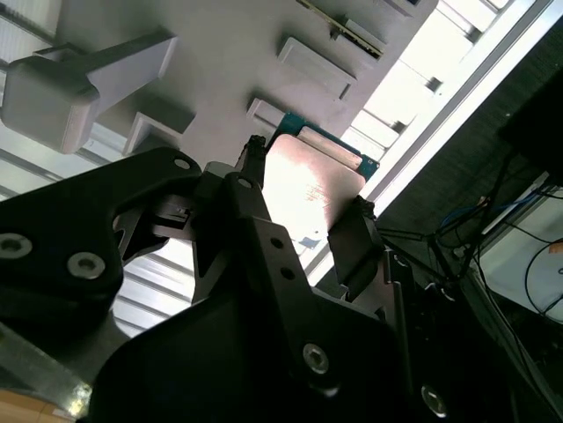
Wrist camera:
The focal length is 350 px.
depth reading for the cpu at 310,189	152 mm
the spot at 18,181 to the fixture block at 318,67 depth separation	77 mm
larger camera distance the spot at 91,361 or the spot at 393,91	the spot at 393,91
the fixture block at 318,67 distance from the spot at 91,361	229 mm
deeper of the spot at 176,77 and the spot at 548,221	the spot at 548,221
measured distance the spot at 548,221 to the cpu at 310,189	1320 mm
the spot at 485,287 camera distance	1076 mm
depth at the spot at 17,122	135 mm
